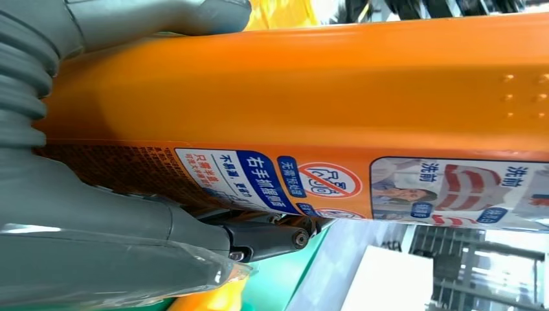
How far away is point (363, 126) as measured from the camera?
74mm

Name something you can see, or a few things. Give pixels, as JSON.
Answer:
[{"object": "printed label", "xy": [336, 184]}]

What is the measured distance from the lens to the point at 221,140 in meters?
0.088

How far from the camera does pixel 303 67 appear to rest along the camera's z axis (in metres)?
0.075

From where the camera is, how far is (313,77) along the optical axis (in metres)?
0.074

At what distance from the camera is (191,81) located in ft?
0.276

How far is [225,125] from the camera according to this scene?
8.5 centimetres
